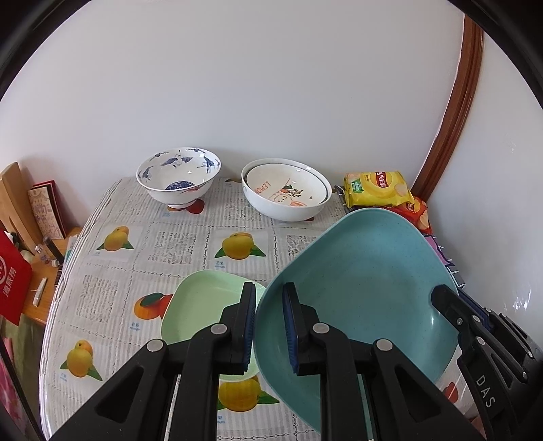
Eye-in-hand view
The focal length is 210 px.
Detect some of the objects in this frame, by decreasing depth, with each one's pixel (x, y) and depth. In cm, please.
1. white bowl: [284, 184], 50.8 cm
2. yellow snack bag: [381, 188], 45.9 cm
3. red snack bag: [416, 213], 45.7 cm
4. white bowl: [175, 178], 45.2 cm
5. white bowl: [284, 212], 38.4 cm
6. light green plate: [199, 302], 27.6 cm

